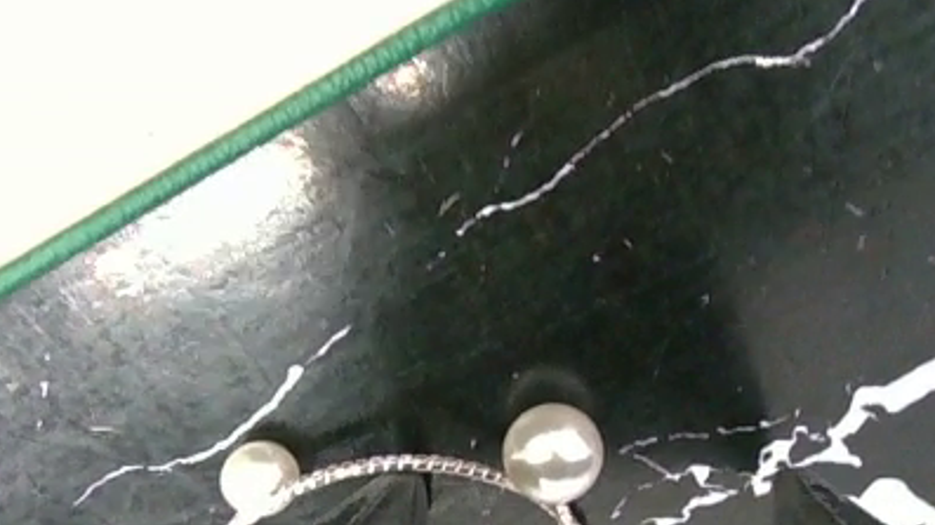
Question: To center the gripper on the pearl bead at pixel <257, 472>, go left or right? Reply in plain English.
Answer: Left, judging by the image.

